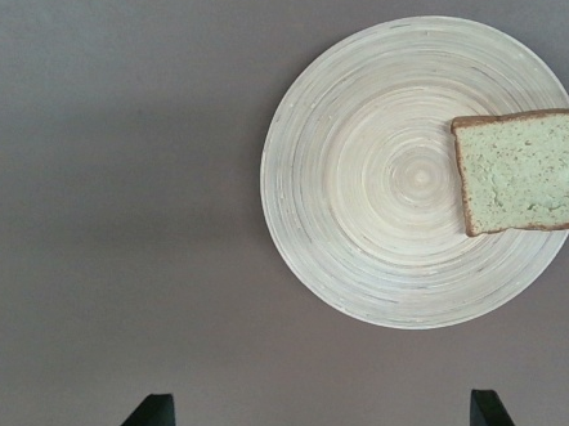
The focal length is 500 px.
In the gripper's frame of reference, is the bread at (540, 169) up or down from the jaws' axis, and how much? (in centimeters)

Move the gripper 7.6 centimeters up.

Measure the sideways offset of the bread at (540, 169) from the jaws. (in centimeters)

From here, 17.5 centimeters right.

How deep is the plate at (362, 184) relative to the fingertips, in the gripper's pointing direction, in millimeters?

Roughly 336 millimeters.

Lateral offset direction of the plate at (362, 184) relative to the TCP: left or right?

Looks like right.

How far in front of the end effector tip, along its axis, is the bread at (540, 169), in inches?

11.5 inches or so.

